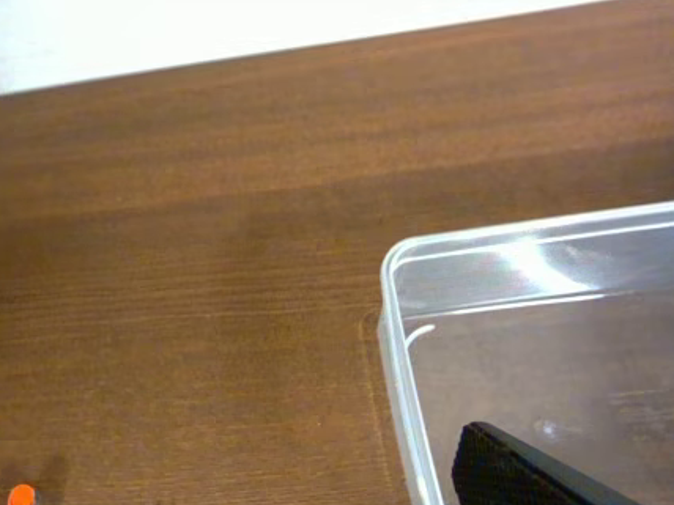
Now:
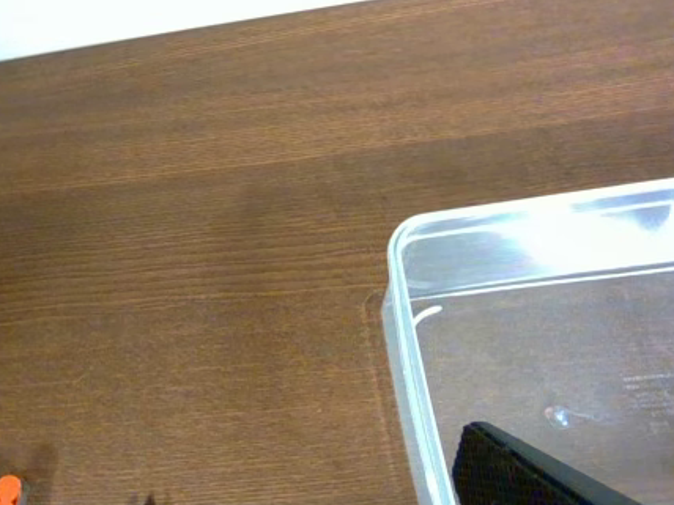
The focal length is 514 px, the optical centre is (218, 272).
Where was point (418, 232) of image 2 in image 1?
[410, 254]
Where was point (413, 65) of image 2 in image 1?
[407, 98]
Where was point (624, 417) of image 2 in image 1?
[610, 432]
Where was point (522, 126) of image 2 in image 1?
[510, 155]
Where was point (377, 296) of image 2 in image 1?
[373, 315]
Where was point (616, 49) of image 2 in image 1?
[598, 84]
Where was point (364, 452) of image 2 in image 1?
[362, 464]
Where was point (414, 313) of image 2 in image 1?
[408, 331]
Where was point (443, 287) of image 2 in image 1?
[435, 306]
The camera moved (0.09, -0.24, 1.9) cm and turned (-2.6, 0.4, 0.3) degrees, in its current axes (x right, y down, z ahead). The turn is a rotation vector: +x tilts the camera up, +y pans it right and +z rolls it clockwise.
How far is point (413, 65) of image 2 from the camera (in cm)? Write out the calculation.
Match in image 1: (407, 98)
Lens distortion: small
Without the rotation = (407, 98) rotated by (2.6, -0.4, -0.3) degrees = (405, 71)
Shift in x = 405 - 413 = -8 px, too small to triangulate
Depth ≈ 39.7 cm
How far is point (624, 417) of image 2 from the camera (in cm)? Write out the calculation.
Match in image 1: (610, 432)
Lens distortion: small
Without the rotation = (610, 432) rotated by (2.6, -0.4, -0.3) degrees = (600, 404)
Shift in x = 600 - 624 = -24 px
Pixels from centre = 600 - 218 = 382 px
Depth = (focal length × move right - pixels from centre × move ahead) / shift = (514 × 0.09 - 382 × 1.9) / (-24) = (46.26 - 725.8) / (-24) = -679.54 / (-24) = 28.3 cm
